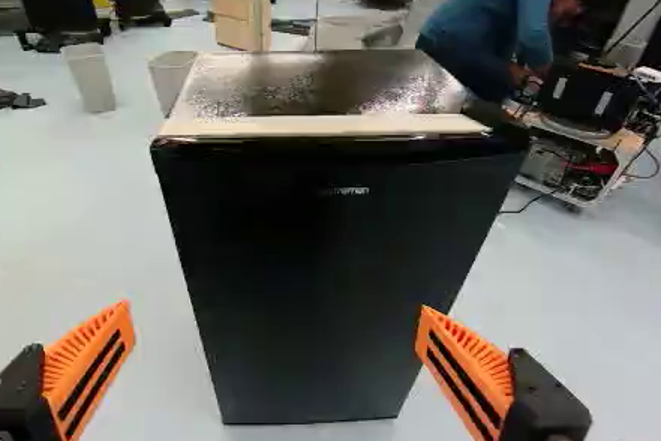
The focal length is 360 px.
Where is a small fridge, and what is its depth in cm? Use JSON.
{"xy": [336, 182], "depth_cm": 44.8}
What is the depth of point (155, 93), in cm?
272.3
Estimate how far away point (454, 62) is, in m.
1.677
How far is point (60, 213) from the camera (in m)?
1.600
